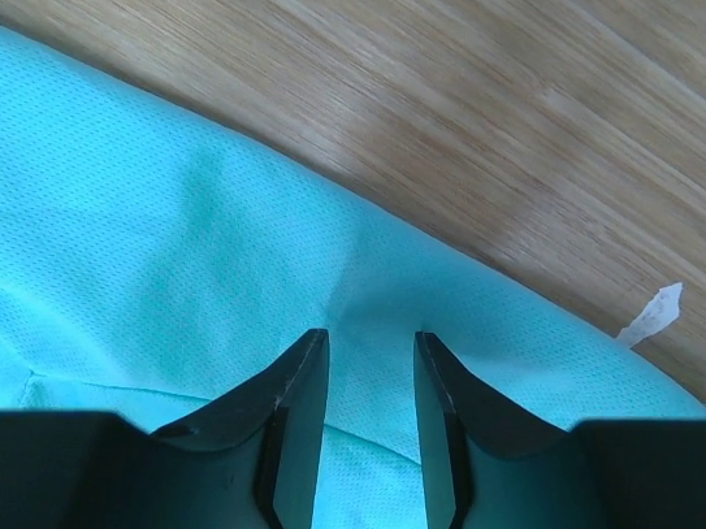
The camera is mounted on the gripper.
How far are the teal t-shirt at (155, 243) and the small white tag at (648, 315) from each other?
5.8 in
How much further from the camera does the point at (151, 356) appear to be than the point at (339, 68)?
0.8 in
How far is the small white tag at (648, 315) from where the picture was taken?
5.8 in
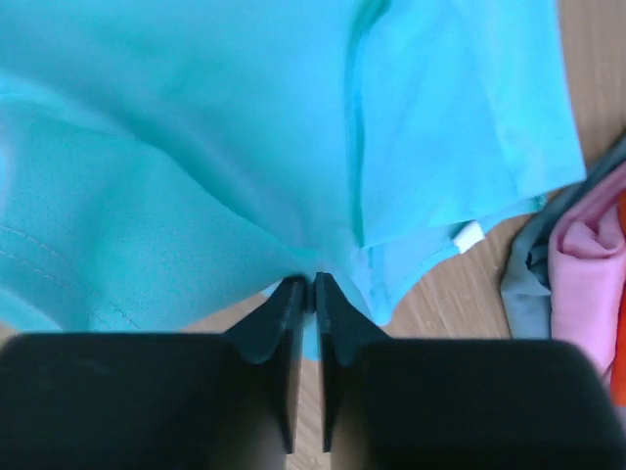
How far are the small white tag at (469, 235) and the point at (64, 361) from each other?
11.6 in
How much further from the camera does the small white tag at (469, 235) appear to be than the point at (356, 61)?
2.9 in
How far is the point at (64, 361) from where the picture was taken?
1.3 in
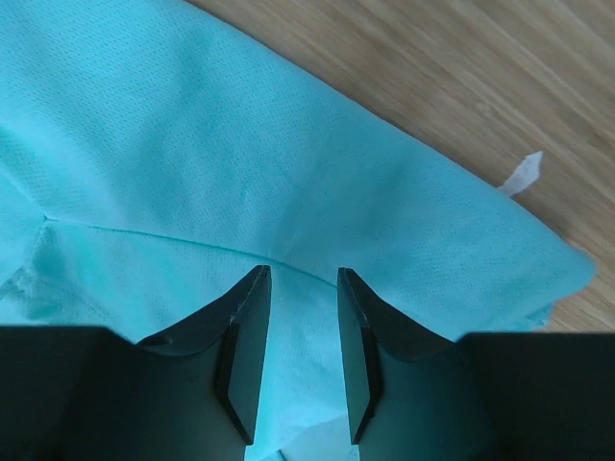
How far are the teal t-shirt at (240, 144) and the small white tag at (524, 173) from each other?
4.6 in
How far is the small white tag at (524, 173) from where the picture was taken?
6.1 in
